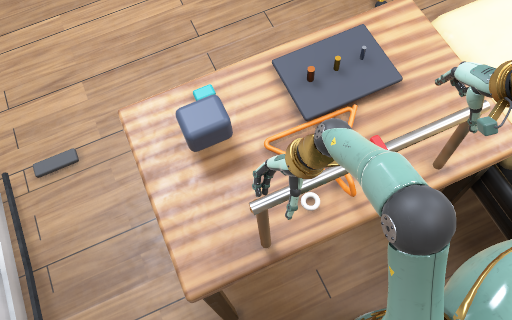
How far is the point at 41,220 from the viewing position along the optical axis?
2.016 metres

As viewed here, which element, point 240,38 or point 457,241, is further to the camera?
point 240,38

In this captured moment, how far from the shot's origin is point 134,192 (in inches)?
80.64

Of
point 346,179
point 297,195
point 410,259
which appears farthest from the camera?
point 346,179

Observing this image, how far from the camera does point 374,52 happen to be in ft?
4.299

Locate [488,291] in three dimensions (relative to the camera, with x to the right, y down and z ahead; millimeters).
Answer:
(284, 160, 568)

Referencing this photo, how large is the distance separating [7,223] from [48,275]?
1.048 feet

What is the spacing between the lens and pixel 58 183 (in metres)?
2.088

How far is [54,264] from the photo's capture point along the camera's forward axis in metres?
1.929

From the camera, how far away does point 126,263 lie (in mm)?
1914

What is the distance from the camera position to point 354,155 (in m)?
0.559

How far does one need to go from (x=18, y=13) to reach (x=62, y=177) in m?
1.070

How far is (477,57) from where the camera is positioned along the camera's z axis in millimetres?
1397

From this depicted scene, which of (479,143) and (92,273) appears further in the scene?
(92,273)

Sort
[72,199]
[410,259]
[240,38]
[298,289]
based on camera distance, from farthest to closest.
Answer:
[240,38]
[72,199]
[298,289]
[410,259]

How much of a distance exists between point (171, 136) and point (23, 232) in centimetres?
112.6

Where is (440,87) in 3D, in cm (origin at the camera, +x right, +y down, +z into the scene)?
(50.8, -19.9, 128.2)

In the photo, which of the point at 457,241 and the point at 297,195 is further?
the point at 457,241

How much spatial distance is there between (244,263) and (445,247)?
0.687 m

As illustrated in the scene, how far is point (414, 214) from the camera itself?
0.450 m

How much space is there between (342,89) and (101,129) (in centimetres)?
134.1

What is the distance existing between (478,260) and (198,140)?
2.266ft

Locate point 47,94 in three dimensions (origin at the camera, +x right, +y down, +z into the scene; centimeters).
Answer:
(-102.9, -32.3, 229.9)
